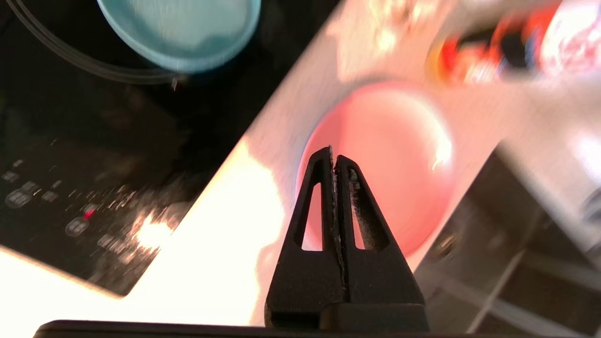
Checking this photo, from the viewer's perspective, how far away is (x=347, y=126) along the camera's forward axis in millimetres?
341

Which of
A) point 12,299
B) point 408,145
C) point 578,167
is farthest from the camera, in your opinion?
point 578,167

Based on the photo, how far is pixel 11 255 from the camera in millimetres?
257

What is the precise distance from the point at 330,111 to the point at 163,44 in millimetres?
170

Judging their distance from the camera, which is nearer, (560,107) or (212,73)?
(212,73)

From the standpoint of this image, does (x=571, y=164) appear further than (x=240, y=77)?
Yes

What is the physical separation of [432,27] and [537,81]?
7.49 inches

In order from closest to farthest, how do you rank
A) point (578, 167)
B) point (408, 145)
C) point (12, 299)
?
point (12, 299), point (408, 145), point (578, 167)

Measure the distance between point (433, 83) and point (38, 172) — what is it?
1.350ft

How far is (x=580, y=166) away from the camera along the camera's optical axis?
475mm

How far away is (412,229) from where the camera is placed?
0.378 m

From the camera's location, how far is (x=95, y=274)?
279mm

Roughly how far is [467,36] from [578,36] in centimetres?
9.5

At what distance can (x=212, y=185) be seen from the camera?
12.06 inches

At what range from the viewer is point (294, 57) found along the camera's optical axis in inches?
12.41

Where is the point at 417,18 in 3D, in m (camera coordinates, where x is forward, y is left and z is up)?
(0.350, -0.131, 0.173)

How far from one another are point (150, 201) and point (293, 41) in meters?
0.210

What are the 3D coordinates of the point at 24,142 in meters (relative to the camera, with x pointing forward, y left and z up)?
(0.248, 0.227, 0.022)

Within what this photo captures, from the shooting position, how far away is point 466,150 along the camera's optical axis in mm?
402

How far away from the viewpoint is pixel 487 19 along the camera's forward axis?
14.92 inches

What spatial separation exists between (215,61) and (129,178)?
13.2cm

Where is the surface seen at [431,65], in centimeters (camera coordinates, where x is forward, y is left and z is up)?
(36.1, -15.2, 12.2)

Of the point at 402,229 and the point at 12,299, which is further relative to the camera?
the point at 402,229
